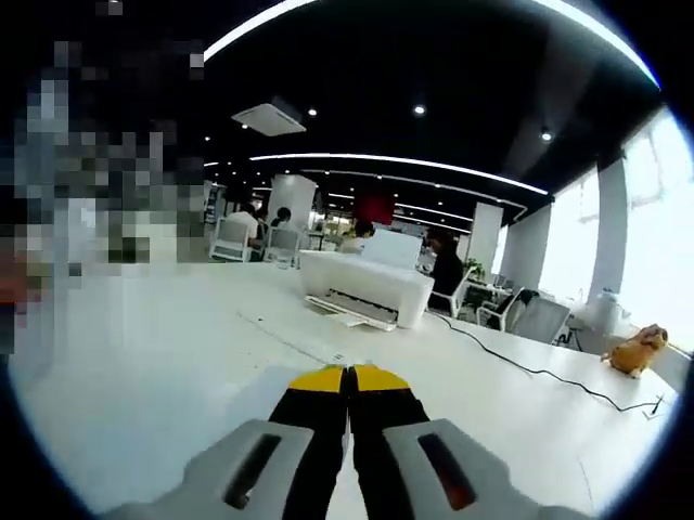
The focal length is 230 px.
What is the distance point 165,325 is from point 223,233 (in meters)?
2.603

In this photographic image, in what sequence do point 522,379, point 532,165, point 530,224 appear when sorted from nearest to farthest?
point 522,379 → point 532,165 → point 530,224

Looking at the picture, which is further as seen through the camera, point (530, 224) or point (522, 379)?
point (530, 224)

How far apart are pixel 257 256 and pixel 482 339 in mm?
2890

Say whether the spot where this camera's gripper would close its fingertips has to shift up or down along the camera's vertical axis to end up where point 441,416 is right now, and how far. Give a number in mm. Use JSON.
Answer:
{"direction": "down", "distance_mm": 175}

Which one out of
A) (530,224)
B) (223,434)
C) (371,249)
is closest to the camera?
(223,434)

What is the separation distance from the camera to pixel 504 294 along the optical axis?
235.0 centimetres

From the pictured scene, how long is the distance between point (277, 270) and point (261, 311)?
0.507 meters

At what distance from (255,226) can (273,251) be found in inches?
17.00

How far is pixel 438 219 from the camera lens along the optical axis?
5383 mm

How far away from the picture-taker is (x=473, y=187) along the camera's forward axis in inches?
173.38

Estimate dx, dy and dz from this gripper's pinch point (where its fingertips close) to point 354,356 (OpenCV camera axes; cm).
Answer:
(0.0, 12.7, 29.1)

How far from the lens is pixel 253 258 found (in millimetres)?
2929

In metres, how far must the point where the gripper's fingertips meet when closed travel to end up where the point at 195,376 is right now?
0.269

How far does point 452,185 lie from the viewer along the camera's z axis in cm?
466.1

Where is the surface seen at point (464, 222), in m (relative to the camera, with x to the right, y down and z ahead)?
(2.962, -1.037, 5.210)

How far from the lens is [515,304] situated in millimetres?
2117

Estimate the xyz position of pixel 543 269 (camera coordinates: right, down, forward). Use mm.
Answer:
(3457, 103, 2931)

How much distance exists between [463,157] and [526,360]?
383.9cm

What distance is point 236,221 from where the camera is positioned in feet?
8.465

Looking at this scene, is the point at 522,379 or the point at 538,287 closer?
the point at 522,379

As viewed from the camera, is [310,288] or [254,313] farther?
[310,288]

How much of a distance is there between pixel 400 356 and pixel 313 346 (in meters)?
0.185

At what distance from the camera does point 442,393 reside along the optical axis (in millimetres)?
328

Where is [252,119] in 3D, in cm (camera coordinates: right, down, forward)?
(-146.8, -220.4, 276.7)

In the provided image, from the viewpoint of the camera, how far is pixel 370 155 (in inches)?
159.26

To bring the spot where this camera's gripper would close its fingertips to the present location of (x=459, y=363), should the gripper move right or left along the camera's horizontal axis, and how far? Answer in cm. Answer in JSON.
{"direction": "right", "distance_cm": 24.7}
